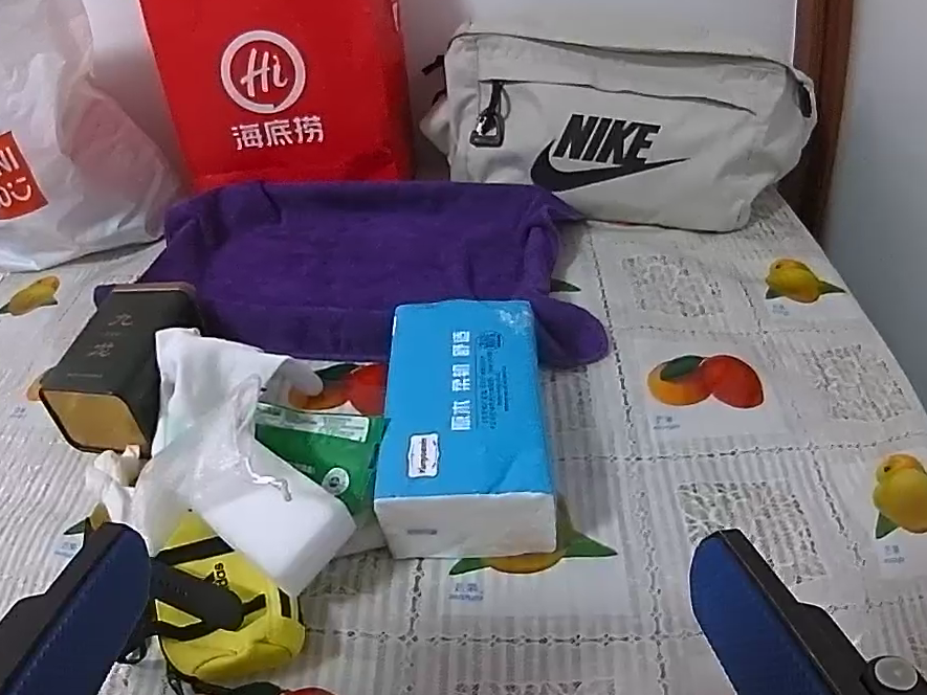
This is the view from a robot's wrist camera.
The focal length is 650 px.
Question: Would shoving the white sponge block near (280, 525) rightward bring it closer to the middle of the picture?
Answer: Yes.

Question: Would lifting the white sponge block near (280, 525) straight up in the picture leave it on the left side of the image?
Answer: Yes.

